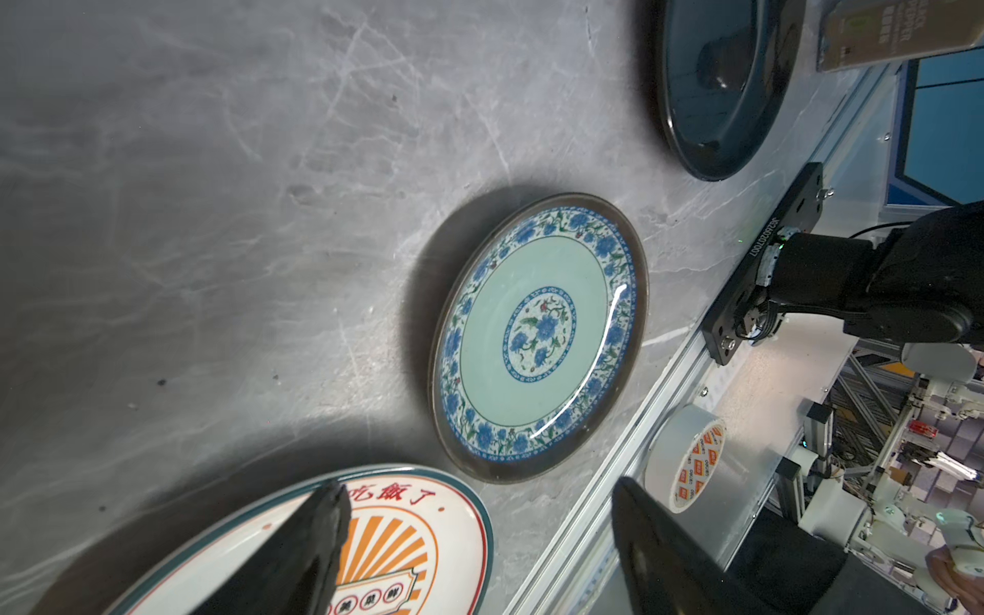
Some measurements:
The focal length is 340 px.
[request] Suppose someone pokes the black plate near <725, 43> so it slides left in the picture; does it go away from the centre or toward the centre of the frame?
[reply] Toward the centre
[request] If you had to nudge the tape roll near <688, 445> into the gripper's reach, which direction, right or left, in the camera frame would you nudge it?
[reply] Left
[request] One statement says the black plate near <725, 43> is right of the image centre; another says it is left. Which should be accepted, the first or the second?
[reply] The first
